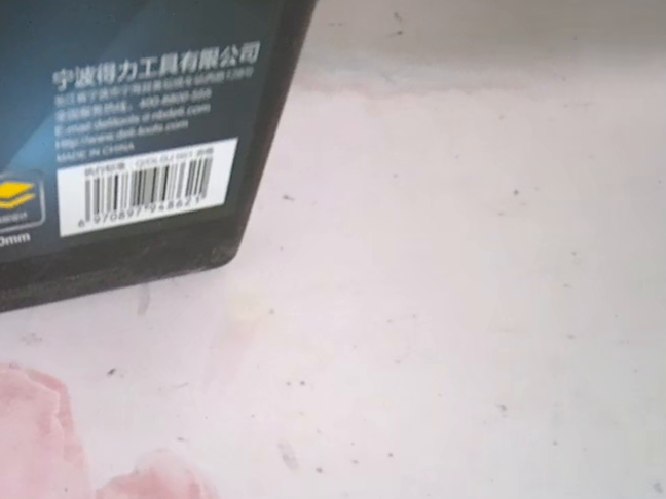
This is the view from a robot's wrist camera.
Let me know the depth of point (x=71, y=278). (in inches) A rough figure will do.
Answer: 7 in.
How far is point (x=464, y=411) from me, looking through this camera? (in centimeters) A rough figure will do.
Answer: 19 cm.
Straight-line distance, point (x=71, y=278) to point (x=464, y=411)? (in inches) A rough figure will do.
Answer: 4 in.
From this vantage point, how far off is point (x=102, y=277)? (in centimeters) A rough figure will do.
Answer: 17 cm.
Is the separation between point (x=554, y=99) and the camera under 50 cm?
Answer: Yes.
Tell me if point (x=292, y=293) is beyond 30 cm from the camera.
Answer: No.
